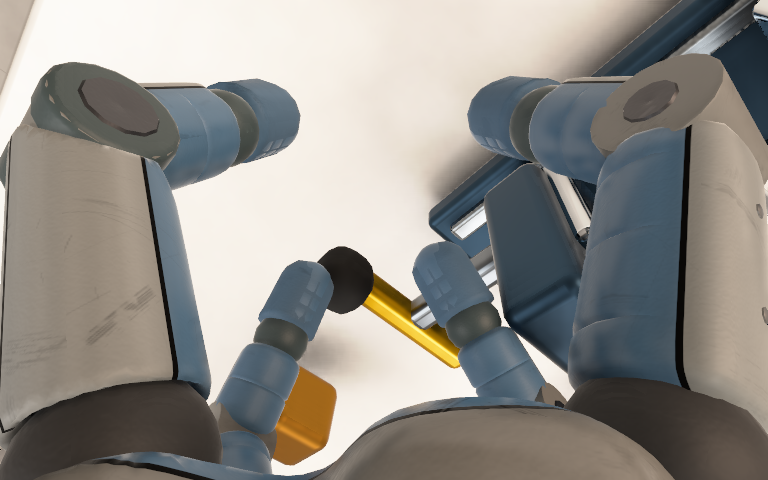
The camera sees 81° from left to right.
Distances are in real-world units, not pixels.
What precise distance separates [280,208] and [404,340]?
5.84 inches

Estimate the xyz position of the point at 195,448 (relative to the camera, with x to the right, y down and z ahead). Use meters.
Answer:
(-0.021, 0.024, 0.051)

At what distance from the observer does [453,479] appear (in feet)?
0.099

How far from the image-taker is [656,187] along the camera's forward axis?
6.3 centimetres

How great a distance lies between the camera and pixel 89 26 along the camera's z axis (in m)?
0.241

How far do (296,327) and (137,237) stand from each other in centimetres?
9.9

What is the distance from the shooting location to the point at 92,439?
0.147 ft

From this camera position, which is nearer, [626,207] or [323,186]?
[626,207]

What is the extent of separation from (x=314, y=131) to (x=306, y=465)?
1.281 feet

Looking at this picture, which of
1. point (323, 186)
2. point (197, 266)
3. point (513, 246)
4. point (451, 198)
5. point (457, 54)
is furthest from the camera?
point (197, 266)

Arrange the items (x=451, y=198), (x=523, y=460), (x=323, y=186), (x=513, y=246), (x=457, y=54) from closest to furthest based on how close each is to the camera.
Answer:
1. (x=523, y=460)
2. (x=513, y=246)
3. (x=457, y=54)
4. (x=451, y=198)
5. (x=323, y=186)

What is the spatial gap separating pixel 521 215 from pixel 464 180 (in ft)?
0.348

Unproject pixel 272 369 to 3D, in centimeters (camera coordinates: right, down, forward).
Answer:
(-3.6, 4.2, 14.4)

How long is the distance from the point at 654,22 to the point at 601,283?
0.714ft

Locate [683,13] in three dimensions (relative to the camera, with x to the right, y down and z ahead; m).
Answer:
(0.128, -0.097, 0.191)

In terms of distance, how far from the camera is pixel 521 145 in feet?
0.361

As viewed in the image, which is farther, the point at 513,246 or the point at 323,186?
the point at 323,186

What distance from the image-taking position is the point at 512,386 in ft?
0.443

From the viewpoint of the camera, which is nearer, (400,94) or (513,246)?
(513,246)

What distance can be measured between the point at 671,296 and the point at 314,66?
0.745 feet

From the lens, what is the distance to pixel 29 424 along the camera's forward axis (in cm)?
4.7

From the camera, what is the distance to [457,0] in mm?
219

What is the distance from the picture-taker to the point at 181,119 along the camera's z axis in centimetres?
8.6
